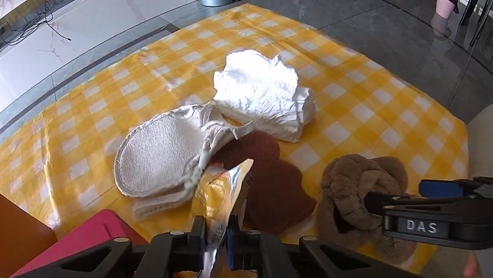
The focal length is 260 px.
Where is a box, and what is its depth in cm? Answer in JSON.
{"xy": [12, 235], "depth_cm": 18.2}
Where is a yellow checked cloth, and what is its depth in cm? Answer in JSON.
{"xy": [54, 168], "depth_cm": 32.8}
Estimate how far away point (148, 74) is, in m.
0.430
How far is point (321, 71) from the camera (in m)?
0.381
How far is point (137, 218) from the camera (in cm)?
27.8
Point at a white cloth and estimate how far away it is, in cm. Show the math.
Pixel: (161, 161)
Edge pixels: (132, 196), (216, 103)
Size in the image = √((216 - 132)² + (196 - 103)²) = 125 px
Physical size ≈ 15.0 cm
Depth = focal length · physical size / size in the image = 260 · 15.0 / 125 = 31.2 cm
